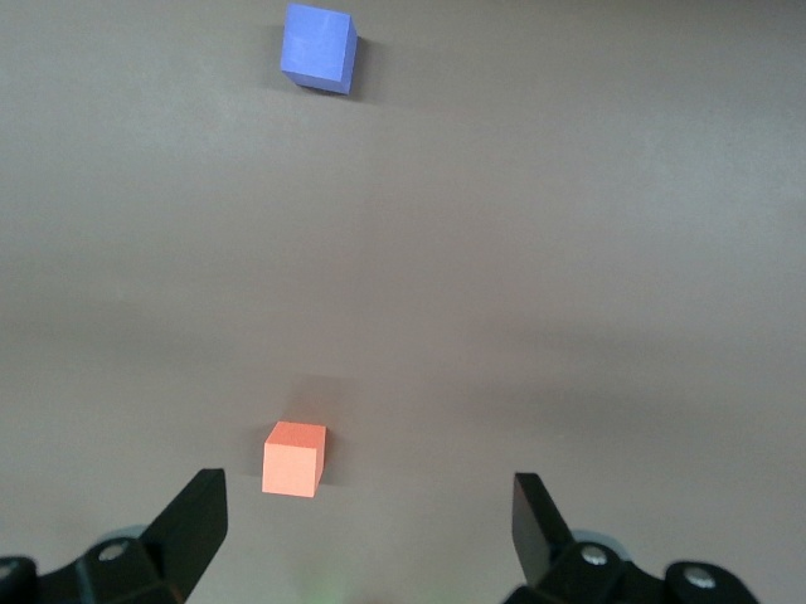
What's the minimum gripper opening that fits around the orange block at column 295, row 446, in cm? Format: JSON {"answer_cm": 6.7}
